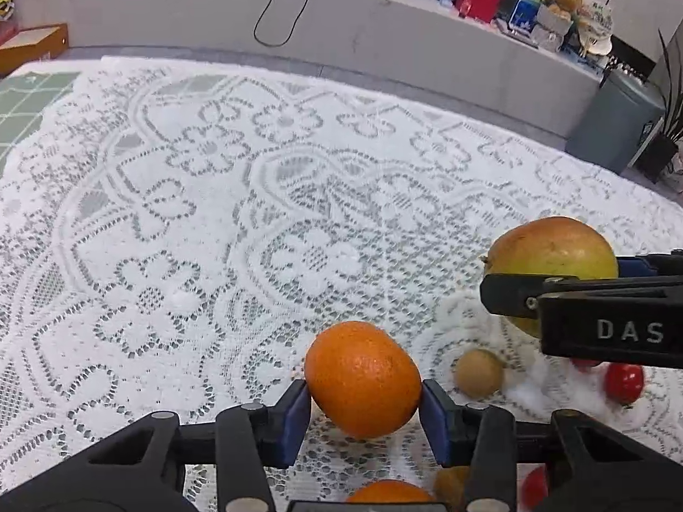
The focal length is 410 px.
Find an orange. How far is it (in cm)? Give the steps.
Location: (362, 380)
Endpoints: (318, 335), (405, 423)
Span in pixels = √((405 - 318)² + (423 - 335)²) = 124 px
Actual span ≈ 4.4 cm
Depth = focal length × actual span / span in pixels = 410 × 4.4 / 124 = 14.5 cm
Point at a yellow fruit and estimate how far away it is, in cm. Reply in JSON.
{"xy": [548, 246], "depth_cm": 17.6}
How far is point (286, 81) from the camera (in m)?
0.376
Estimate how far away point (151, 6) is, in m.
1.047
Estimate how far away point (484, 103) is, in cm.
140.9
